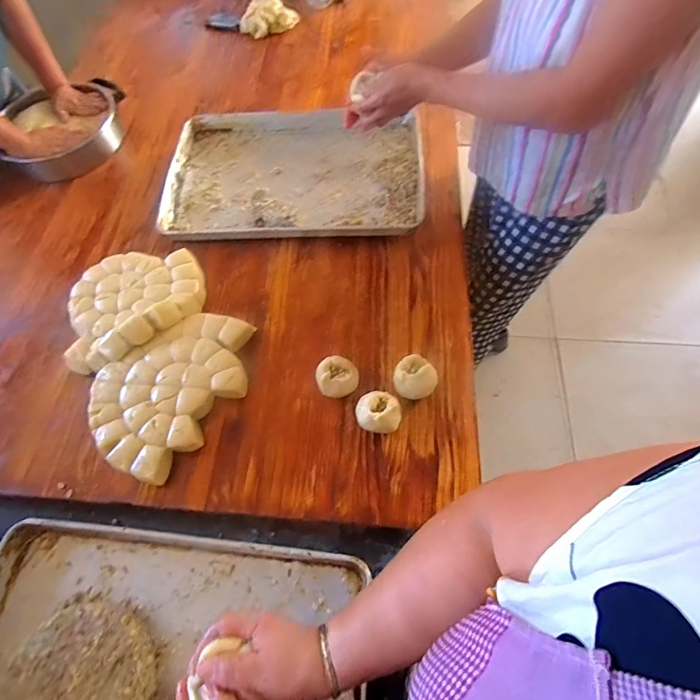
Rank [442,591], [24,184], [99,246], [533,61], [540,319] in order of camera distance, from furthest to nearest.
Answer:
[540,319] > [24,184] > [99,246] > [533,61] > [442,591]

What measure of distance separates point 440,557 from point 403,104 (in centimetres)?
72.9

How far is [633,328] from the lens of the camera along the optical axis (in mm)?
1911

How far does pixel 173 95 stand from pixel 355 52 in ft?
1.906

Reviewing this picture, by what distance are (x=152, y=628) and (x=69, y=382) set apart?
480 mm

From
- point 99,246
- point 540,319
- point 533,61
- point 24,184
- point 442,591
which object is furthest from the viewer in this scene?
point 540,319

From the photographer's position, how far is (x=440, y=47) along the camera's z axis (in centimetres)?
117.7

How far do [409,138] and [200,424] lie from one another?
876 mm

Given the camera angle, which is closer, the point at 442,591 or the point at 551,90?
the point at 442,591

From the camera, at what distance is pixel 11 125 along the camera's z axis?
1.008 m

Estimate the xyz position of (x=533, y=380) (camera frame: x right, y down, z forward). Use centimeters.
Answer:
(69.6, 12.0, 156.2)

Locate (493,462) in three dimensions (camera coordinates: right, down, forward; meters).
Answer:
(0.481, 0.380, 1.369)

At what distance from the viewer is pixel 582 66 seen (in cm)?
61.6

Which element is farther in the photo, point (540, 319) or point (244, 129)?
point (540, 319)

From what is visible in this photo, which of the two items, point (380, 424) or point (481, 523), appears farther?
point (380, 424)

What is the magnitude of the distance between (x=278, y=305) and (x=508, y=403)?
1.030 m

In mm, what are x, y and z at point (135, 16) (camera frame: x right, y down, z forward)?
(-779, -1206, 1484)

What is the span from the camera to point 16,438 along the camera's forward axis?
73.4cm

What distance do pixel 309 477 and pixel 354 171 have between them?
2.506ft

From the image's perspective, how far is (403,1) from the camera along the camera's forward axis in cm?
148.1

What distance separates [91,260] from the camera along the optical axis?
948mm

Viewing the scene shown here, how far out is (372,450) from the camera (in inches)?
27.70

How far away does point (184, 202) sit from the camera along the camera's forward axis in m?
1.004
